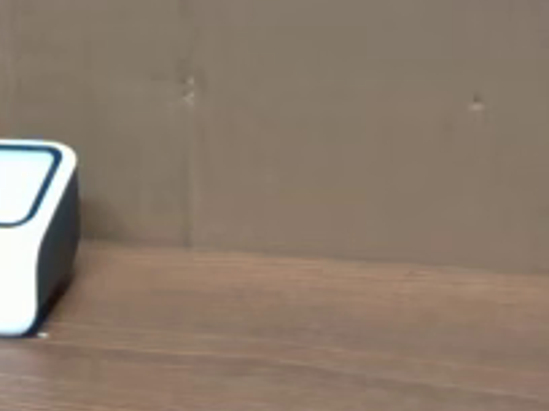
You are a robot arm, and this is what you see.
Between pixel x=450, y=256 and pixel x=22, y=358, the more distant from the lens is pixel x=450, y=256.
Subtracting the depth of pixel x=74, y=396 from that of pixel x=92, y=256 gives 0.174 m.
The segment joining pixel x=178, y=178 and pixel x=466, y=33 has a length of 0.221 m.
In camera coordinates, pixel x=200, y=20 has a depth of 0.601 m.
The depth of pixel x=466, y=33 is 0.577 m.
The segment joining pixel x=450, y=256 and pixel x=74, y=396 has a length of 0.295 m.
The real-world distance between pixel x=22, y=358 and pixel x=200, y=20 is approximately 0.258 m.
